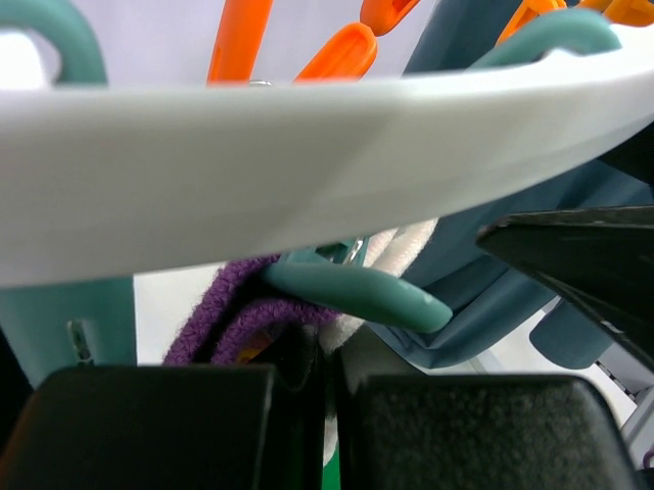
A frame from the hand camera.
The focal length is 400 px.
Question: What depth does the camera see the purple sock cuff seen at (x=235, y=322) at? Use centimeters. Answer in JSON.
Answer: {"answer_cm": 9.0}

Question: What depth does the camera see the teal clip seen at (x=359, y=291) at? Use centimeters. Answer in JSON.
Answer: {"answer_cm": 7.7}

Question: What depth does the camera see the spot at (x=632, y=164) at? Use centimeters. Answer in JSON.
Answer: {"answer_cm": 14.7}

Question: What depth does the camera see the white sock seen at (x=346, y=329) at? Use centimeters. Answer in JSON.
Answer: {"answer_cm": 9.4}

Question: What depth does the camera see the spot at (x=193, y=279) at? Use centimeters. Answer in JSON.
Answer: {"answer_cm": 56.0}

